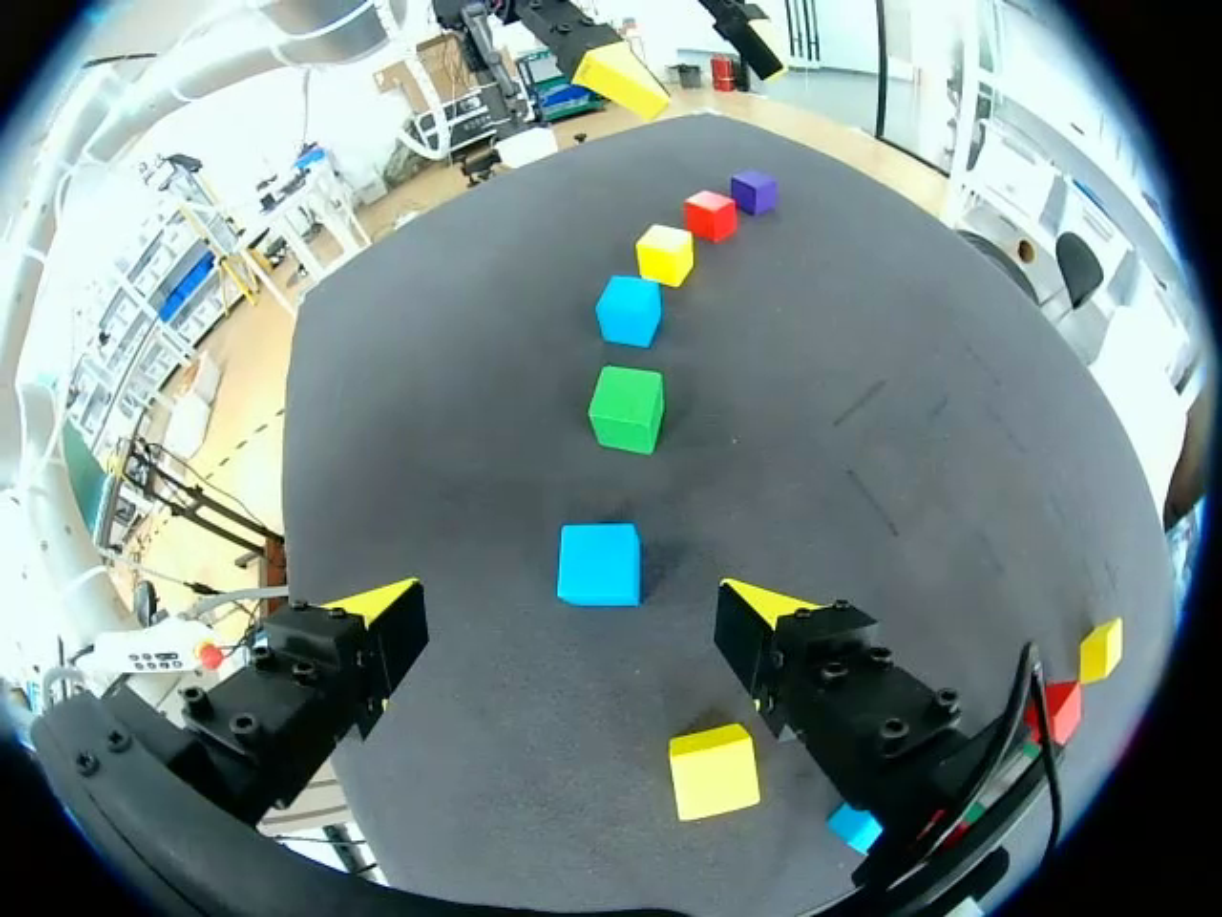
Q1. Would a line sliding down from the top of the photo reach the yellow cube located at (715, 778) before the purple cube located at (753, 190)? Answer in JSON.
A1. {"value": "no"}

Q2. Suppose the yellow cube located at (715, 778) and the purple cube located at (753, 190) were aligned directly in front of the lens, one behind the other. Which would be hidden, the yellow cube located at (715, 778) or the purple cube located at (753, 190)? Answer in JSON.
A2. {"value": "the purple cube"}

